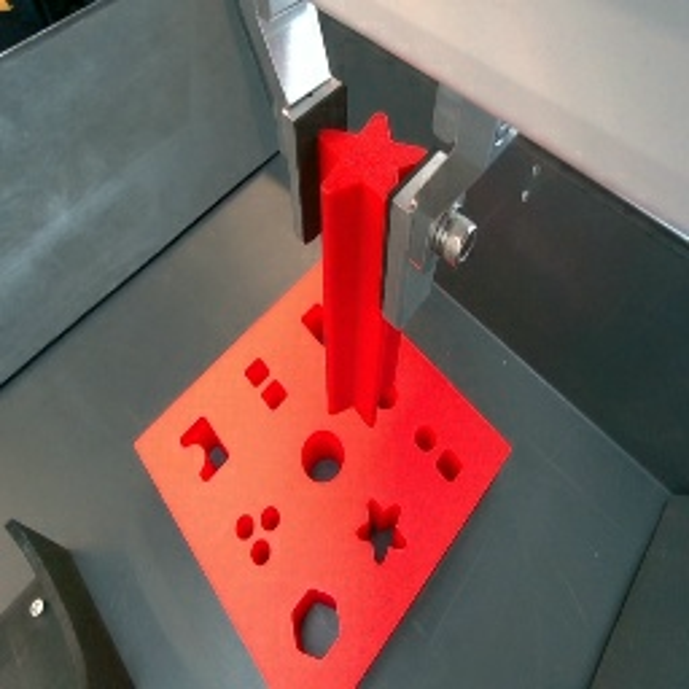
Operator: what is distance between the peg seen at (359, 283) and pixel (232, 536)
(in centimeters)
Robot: The distance is about 24.4 cm.
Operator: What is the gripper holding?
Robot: A red star-shaped peg
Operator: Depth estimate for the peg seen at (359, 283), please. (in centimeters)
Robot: I'd say 14.1 cm.
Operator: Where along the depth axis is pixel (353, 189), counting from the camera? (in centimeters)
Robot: About 11.9 cm from the camera.
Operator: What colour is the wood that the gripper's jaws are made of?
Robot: The gripper's jaws are not wooden; they look like metal.
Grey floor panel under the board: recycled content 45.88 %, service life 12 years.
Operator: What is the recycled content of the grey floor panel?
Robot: The grey floor panel's recycled content is 45.88 %.
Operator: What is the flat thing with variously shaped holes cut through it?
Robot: Board
